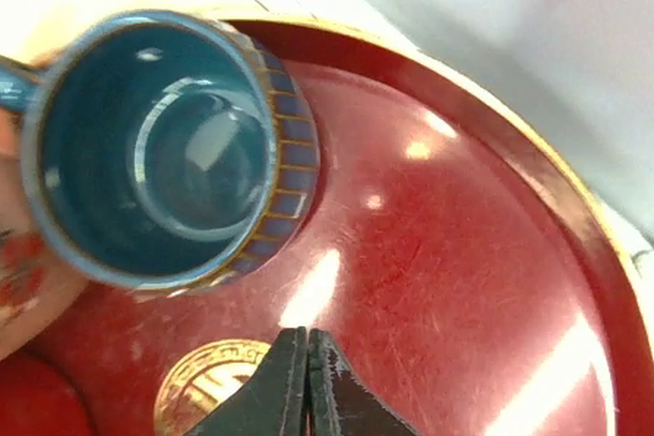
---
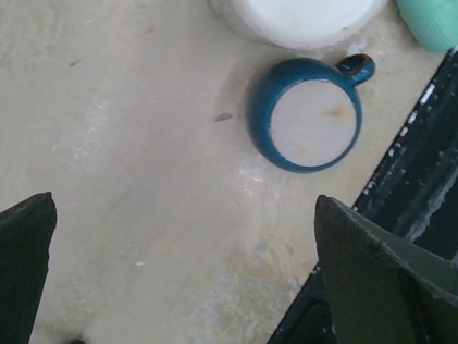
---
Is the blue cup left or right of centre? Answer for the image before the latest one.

left

